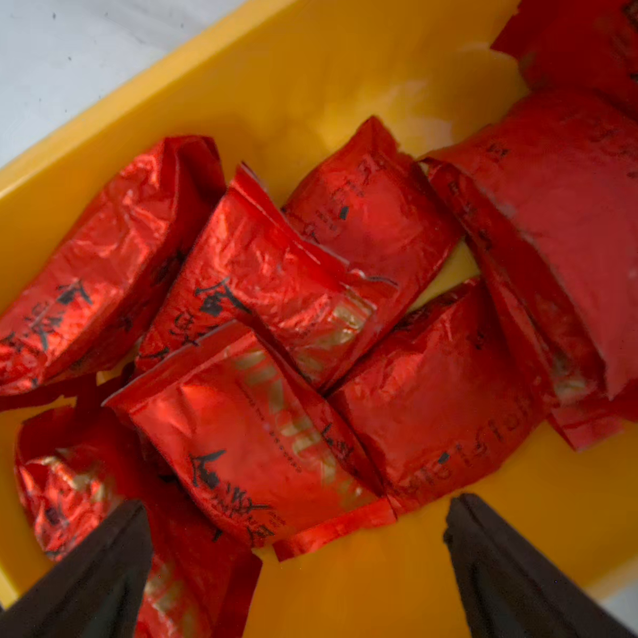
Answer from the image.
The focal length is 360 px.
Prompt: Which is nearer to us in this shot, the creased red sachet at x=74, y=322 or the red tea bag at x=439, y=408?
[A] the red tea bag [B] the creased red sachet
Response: B

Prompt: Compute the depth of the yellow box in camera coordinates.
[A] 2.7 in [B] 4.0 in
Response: B

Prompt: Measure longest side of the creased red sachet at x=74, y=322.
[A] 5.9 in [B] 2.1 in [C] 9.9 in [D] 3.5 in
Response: D

